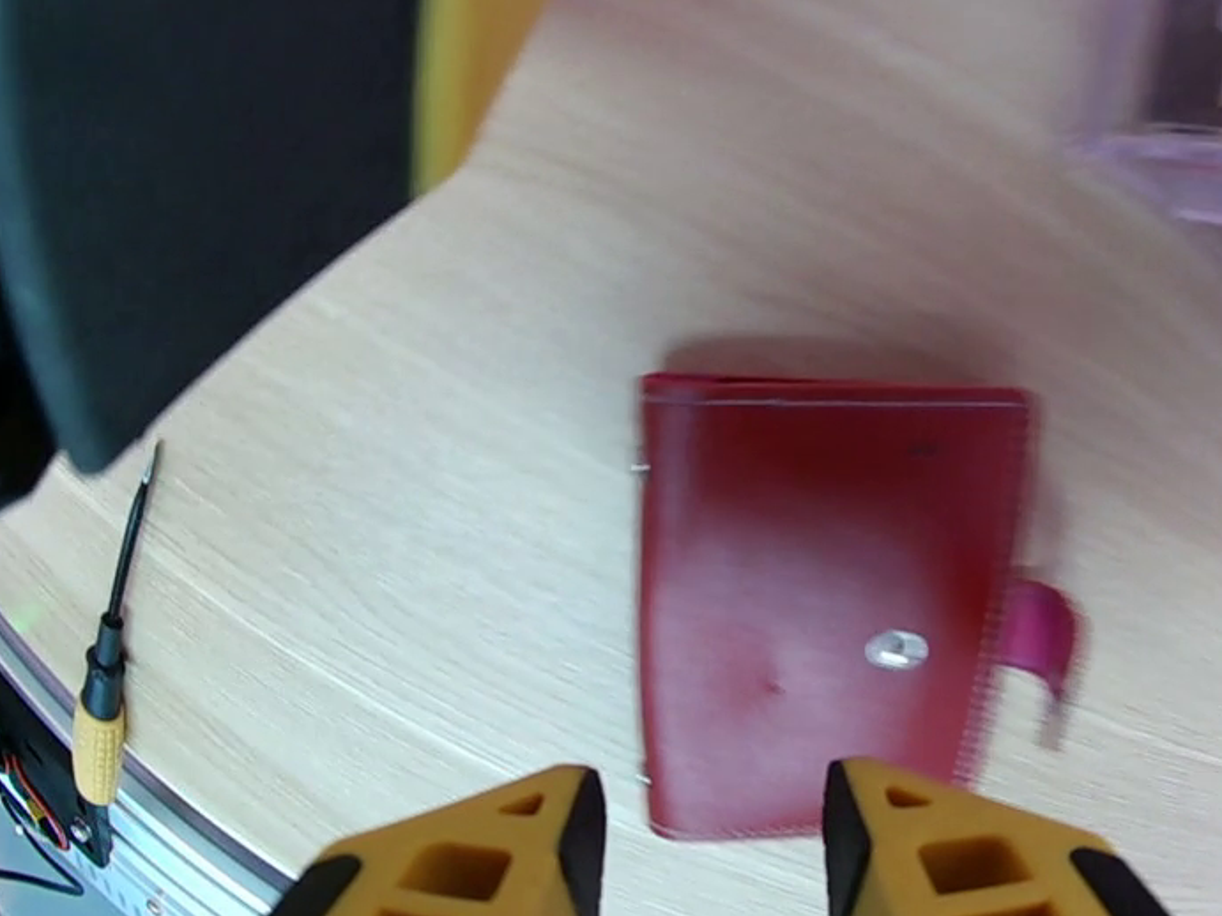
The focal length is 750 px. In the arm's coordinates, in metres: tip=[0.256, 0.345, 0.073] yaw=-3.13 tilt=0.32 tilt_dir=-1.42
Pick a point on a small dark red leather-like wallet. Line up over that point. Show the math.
Small dark red leather-like wallet: pixel (835, 598)
Spot straight below the gripper: (730, 633)
Offset right in the image: about 0.020 m
Offset up in the image: about 0.008 m
Image right, in the arm's axes = (cos(yaw), sin(yaw)) = (cos(-3.13), sin(-3.13)) = (-1.000, -0.012)
Image up, in the arm's axes = (-sin(yaw), cos(yaw)) = (0.012, -1.000)
Move = offset right * image right + offset up * image up = 0.020 * (-1.000, -0.012) + 0.008 * (0.012, -1.000) = (-0.020, -0.008) m
Goal = tip + move = (0.256, 0.345) + (-0.020, -0.008) = (0.236, 0.337) m
Distance to move = sqrt((-0.020)^2 + (-0.008)^2) = 0.022 m
Lined up before the move (within 0.02 m)? 0.022 >= 0.02, so no
